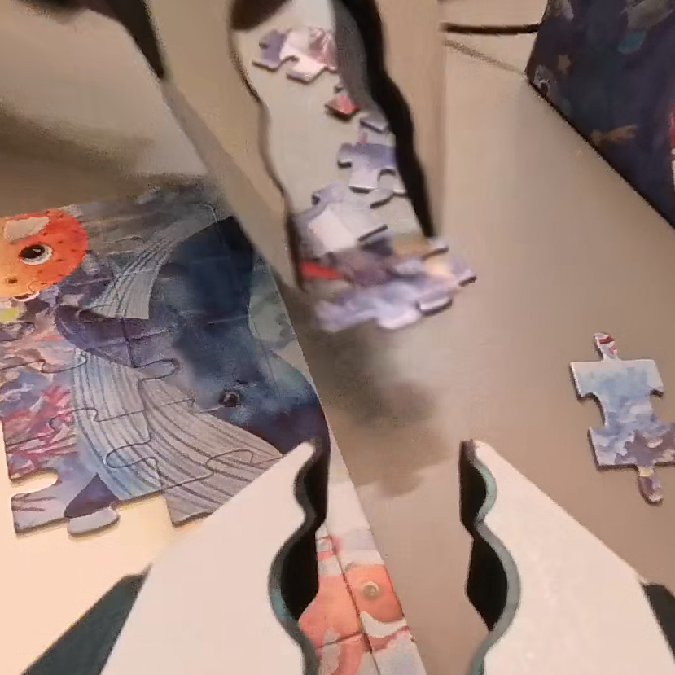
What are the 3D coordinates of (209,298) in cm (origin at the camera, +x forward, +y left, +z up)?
(27.8, 5.0, 1.1)

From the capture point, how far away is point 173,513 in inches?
8.34

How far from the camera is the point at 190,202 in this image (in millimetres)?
317

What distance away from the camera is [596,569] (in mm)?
87

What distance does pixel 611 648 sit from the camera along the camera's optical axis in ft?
0.24

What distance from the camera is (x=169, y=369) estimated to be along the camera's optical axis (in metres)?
0.25

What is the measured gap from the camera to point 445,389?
0.24m

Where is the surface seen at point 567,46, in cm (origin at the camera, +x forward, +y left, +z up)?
(35.0, -11.2, 13.2)

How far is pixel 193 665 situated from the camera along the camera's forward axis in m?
0.07

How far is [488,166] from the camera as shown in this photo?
0.33 m

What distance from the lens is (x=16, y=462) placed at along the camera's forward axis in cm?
22.6
